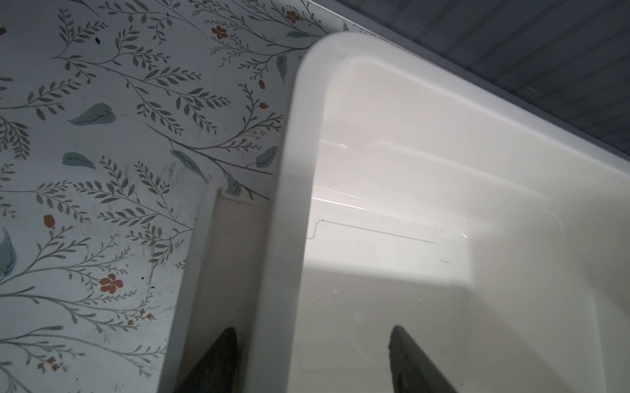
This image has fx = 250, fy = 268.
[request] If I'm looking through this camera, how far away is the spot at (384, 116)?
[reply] 14.4 cm
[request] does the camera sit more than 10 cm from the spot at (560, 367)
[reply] yes
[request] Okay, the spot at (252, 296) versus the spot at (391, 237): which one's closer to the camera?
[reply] the spot at (252, 296)
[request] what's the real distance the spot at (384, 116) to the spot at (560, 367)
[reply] 29.7 cm
